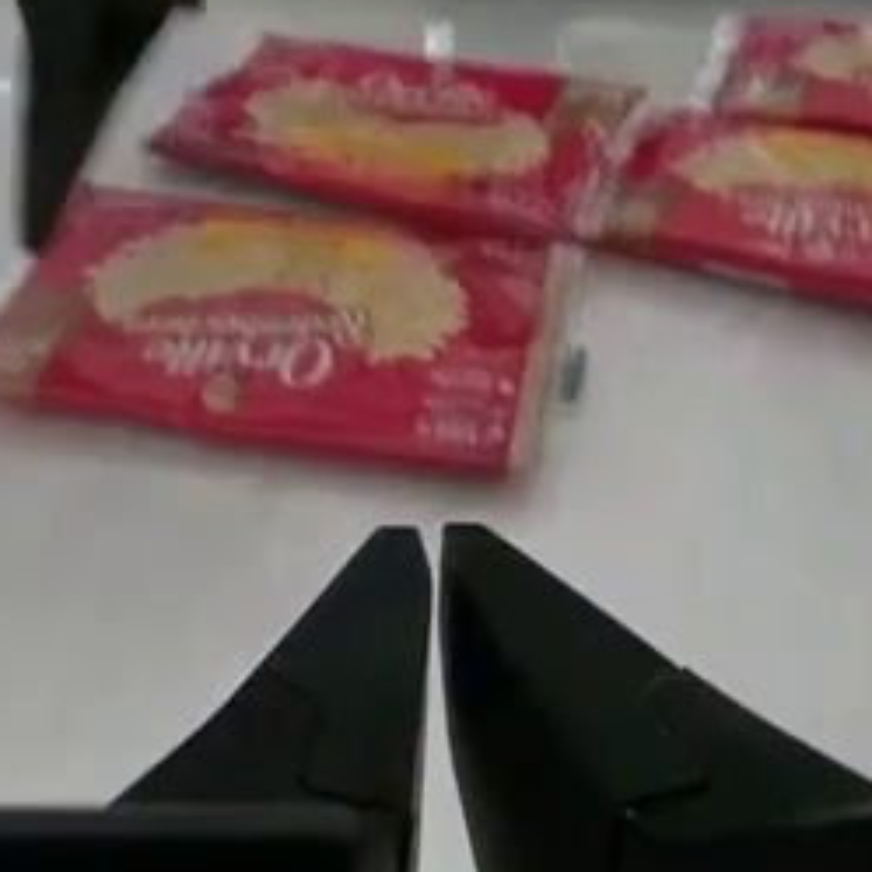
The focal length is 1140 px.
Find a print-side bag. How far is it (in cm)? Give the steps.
Location: (204, 316)
Edges: (17, 290), (554, 366)
Apparent size = √((554 − 17)² + (366 − 290)²) = 542 px
Real size ≈ 16.1 cm
Depth = focal length × real size ÷ apparent size = 1140 × 16.1 ÷ 542 = 33.9 cm
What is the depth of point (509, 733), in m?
0.080
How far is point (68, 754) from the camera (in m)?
0.236
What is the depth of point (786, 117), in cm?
41.3
